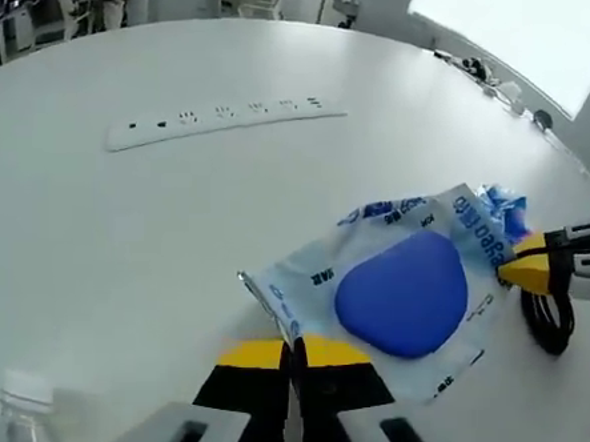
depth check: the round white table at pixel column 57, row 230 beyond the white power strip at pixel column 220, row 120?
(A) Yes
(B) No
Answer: B
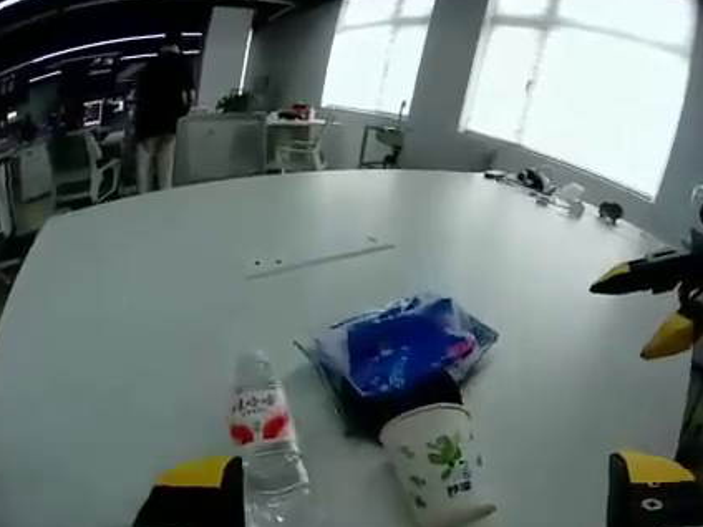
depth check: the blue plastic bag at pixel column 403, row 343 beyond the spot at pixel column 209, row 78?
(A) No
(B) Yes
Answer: A
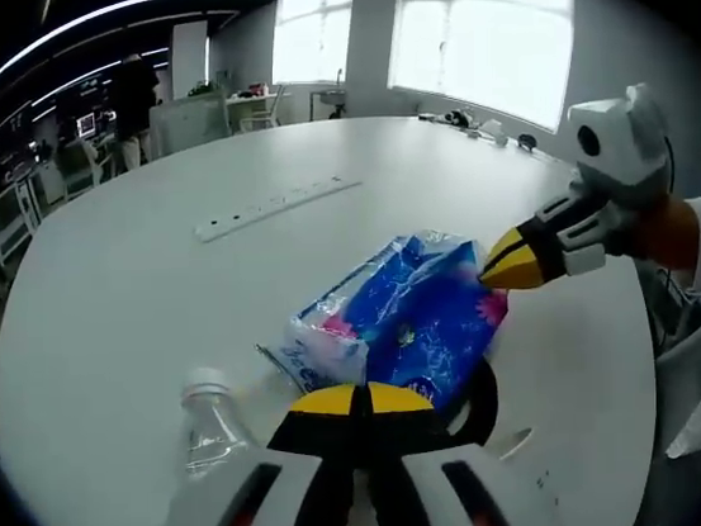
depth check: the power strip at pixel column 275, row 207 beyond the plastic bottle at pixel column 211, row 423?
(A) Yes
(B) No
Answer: A
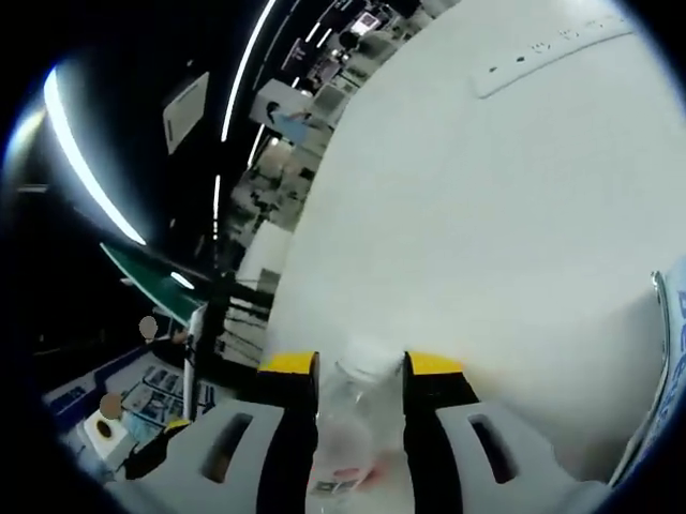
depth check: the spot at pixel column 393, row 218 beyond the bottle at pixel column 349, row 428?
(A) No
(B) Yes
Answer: B
